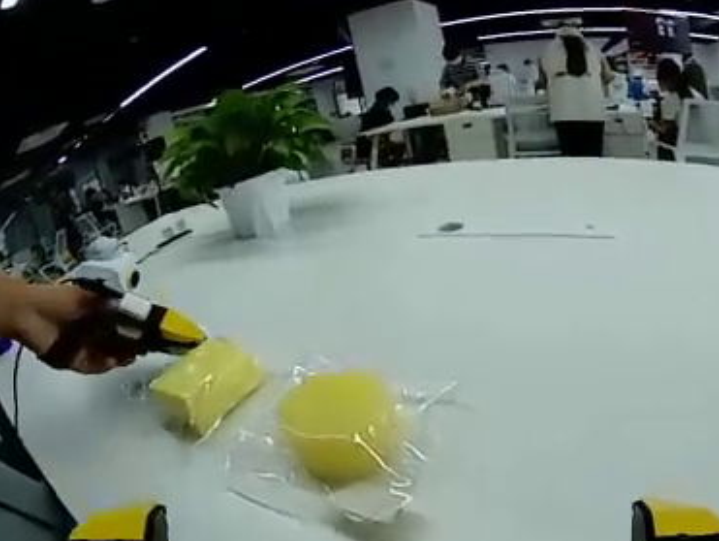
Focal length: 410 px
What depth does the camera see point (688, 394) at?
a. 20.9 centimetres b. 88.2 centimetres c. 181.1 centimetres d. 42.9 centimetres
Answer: a. 20.9 centimetres
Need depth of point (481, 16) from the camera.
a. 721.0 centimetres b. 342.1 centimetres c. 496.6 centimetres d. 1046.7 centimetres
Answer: c. 496.6 centimetres
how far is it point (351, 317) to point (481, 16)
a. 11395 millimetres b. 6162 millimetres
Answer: b. 6162 millimetres
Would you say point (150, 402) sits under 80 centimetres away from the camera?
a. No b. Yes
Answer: b. Yes
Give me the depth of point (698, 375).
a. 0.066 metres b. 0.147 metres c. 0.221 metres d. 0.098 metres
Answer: c. 0.221 metres
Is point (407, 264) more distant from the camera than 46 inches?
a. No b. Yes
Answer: a. No
